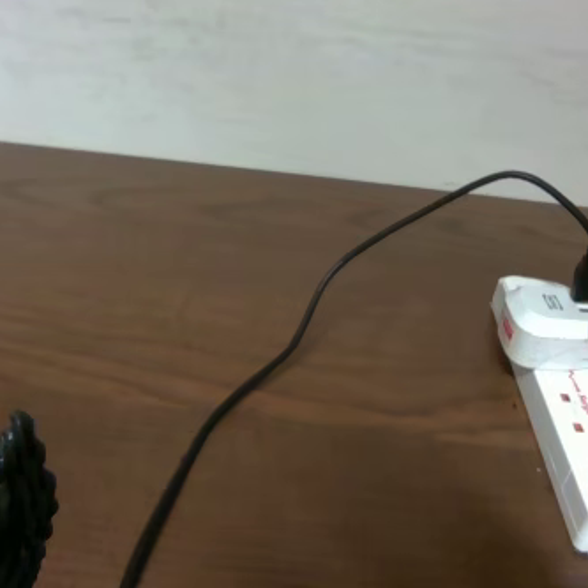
1. Is the strip near column 580, row 415 left or right of the robot hand?
Right, no doubt.
2. What forward advance puts the fingertips level with the strip near column 580, row 415?
6.9 inches from the fingertips.
